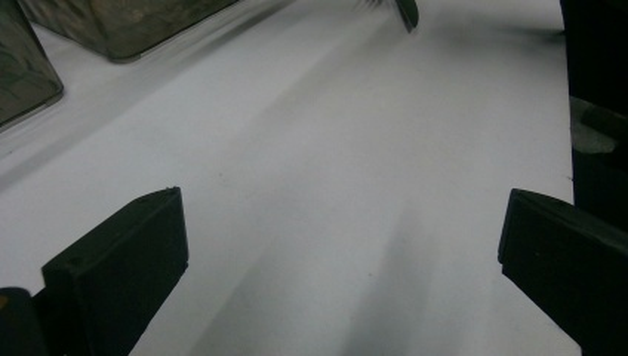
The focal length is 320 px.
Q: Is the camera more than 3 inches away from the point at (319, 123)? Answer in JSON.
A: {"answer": true}
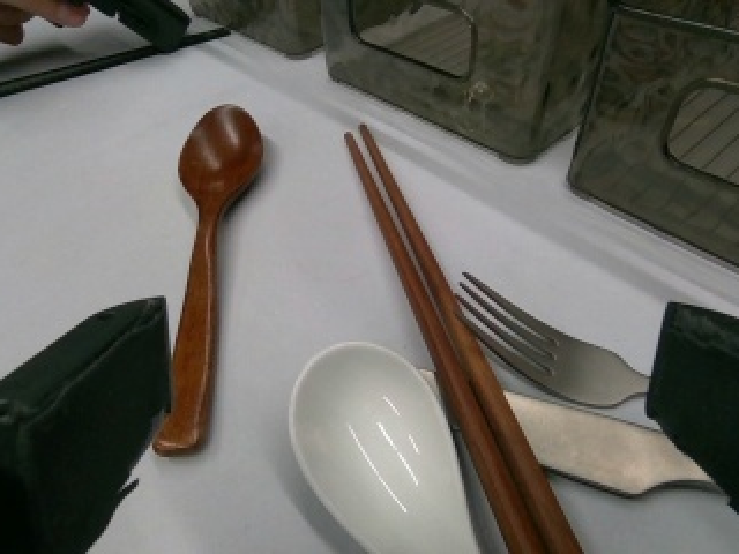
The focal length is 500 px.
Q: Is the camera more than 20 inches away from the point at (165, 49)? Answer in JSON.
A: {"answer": false}
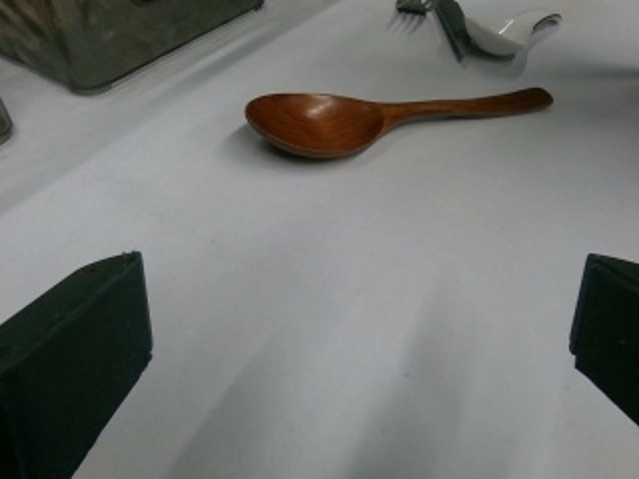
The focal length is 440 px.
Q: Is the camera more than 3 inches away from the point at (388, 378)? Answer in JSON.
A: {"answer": true}
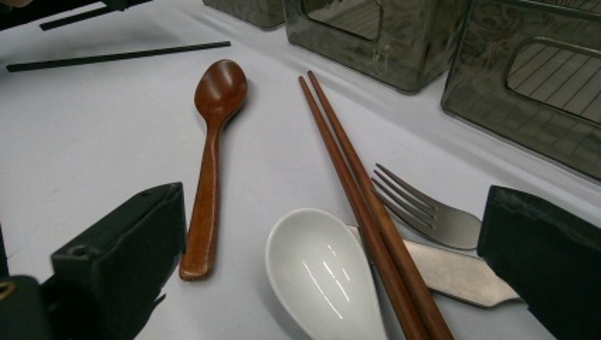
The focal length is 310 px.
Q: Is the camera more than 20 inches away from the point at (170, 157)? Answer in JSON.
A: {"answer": false}
